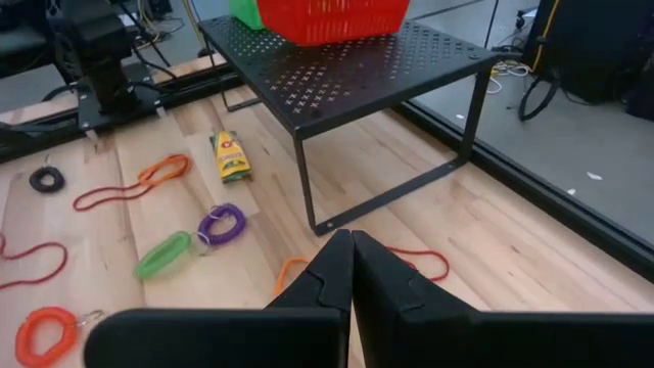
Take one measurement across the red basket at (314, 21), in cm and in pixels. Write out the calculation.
Real span: about 15.9 cm
Opposite edges: (264, 23), (401, 23)
Span in the image = 401 - 264 = 137 px
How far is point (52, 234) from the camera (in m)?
0.373
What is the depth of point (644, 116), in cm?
183.1
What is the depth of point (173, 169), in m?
0.443
